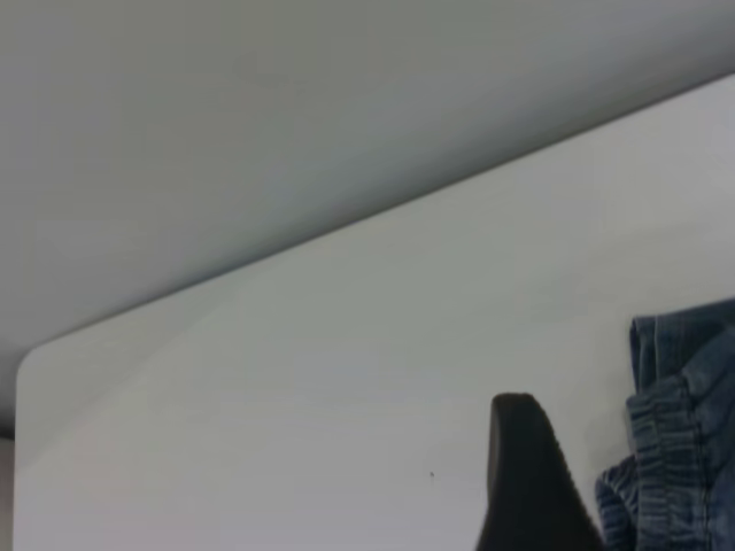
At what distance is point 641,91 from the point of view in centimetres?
59.4

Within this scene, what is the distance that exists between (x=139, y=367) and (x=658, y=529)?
48.0cm

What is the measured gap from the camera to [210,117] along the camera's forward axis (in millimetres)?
518

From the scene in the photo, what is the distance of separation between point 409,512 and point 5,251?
1.345ft

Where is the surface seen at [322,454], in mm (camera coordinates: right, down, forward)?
(-43, 137, 568)

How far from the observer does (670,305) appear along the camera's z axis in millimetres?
498

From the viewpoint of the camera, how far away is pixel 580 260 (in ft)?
1.791

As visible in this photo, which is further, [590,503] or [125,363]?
[125,363]

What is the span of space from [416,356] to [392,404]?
0.146 feet

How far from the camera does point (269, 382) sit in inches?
24.39

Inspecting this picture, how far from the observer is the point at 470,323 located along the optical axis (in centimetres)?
57.2

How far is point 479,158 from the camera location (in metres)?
0.630

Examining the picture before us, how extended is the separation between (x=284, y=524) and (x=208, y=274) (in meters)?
0.270

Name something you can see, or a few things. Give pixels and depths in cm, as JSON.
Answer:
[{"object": "waistband", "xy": [677, 459], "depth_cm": 45.3}]

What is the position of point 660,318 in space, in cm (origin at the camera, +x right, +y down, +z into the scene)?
(19.9, 2.4, 49.6)

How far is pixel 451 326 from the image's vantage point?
1.893 ft
